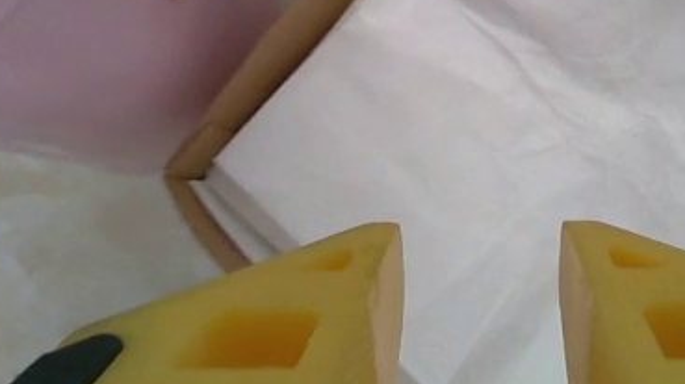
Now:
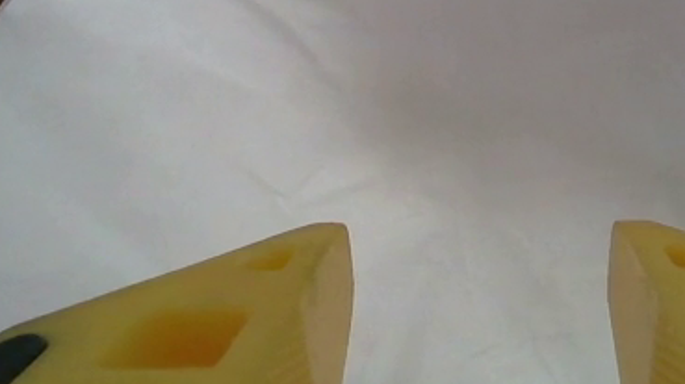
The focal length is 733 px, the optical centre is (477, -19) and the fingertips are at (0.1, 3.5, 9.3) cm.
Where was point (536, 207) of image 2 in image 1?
[654, 173]
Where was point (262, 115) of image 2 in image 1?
[490, 103]
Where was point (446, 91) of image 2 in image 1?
[602, 98]
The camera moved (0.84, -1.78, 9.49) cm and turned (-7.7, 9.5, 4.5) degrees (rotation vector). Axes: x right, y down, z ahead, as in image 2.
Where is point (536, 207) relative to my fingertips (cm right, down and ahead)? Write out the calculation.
Same point in image 1: (654, 173)
Lens distortion: small
With the camera's turn undone = (654, 173) rotated by (7.7, -9.5, -4.5) degrees = (536, 58)
Parallax in y = 58 - 207 = -149 px
Pixels from centre = 58 - (-19) = 77 px
Depth = (focal length * move down - pixels from centre * move ahead) / parallax = (733 * (-1.78) - 77 * 9.49) / (-149) = (-1304.74 - 730.73) / (-149) = -2035.47 / (-149) = 13.7 cm
Right of the camera = (x - centre x) * depth / focal length = (536 - 477) * 13.7 / 733 = 1.1 cm
Down from the camera = (y - centre y) * depth / focal length = (207 - (-19)) * 13.7 / 733 = 4.2 cm
Offset = (right, down, depth) - fingertips = (1.1, 4.2, 13.7) - (0.1, 3.5, 9.3) = (1.0, 0.7, 4.4) cm
Between the fingers? no
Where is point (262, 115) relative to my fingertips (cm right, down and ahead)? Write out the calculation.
Same point in image 1: (490, 103)
Lens distortion: small
With the camera's turn undone = (490, 103) rotated by (7.7, -9.5, -4.5) degrees = (374, 7)
Parallax in x = 374 - 262 = 112 px
Pixels from centre = 374 - 477 = -103 px
Depth = (focal length * move right - pixels from centre * move ahead) / parallax = (733 * 0.84 - (-103) * 9.49) / 112 = (615.72 - (-977.47)) / 112 = 1593.19 / 112 = 14.2 cm
Right of the camera = (x - centre x) * depth / focal length = (262 - 477) * 14.2 / 733 = -4.2 cm
Down from the camera = (y - centre y) * depth / focal length = (115 - (-19)) * 14.2 / 733 = 2.6 cm
Offset = (right, down, depth) - fingertips = (-4.2, 2.6, 14.2) - (0.1, 3.5, 9.3) = (-4.3, -0.9, 4.9) cm
Between the fingers? no
